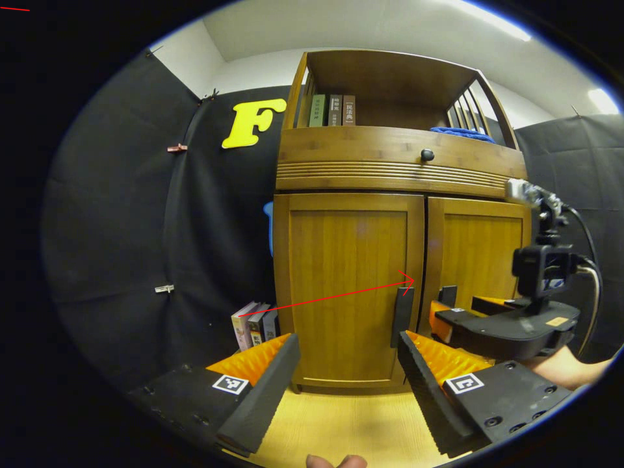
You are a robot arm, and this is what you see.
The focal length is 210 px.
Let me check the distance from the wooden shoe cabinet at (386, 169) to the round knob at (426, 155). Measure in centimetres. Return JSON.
{"result_cm": 8.3}

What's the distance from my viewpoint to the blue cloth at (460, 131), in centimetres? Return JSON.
{"result_cm": 38.3}

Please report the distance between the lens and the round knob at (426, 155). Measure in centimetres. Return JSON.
{"result_cm": 31.6}

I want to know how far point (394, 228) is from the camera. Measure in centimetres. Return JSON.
{"result_cm": 35.4}

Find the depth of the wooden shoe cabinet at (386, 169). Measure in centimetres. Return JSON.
{"result_cm": 35.1}

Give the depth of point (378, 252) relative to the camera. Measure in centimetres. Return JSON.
{"result_cm": 36.1}

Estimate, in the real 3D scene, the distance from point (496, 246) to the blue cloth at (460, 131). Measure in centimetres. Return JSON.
{"result_cm": 35.2}

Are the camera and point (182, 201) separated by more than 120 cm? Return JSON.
{"result": false}

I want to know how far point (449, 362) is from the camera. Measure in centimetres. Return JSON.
{"result_cm": 7.6}

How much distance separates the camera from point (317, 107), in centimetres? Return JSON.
{"result_cm": 59.1}

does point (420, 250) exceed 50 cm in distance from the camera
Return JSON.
{"result": false}

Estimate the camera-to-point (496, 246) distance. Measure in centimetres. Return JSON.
{"result_cm": 30.3}

